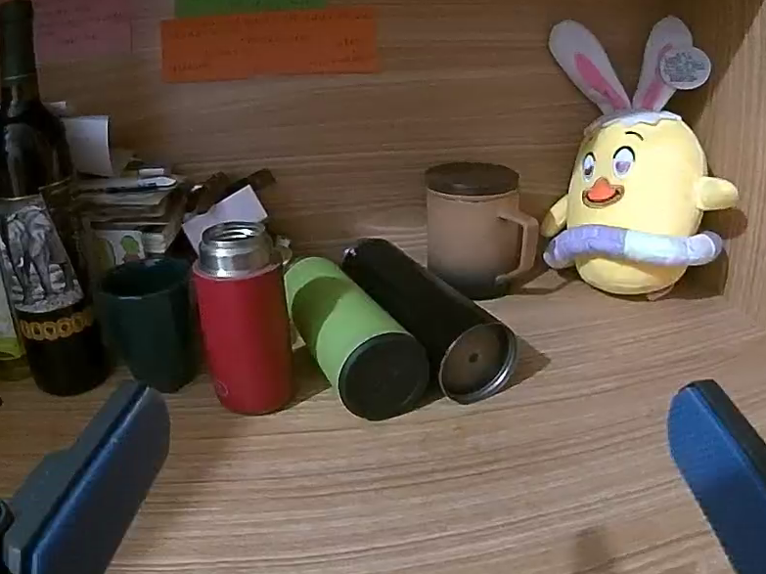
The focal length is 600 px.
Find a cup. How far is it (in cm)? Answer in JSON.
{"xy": [145, 300], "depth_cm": 37.5}
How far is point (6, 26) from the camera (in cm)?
32.6
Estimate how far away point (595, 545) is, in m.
0.28
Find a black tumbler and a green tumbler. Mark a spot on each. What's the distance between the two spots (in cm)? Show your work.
Black tumbler: pixel (471, 349), depth ≈ 40.8 cm
Green tumbler: pixel (373, 362), depth ≈ 37.8 cm
Difference in the image plane ≈ 6.5 cm
Depth difference = 40.8 − 37.8 = 3.0 cm
Straight-line distance = √(difference in the image plane² + depth difference²) = √(6.5² + 3.0²) = 7.2 cm
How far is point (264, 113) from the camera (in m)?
0.56
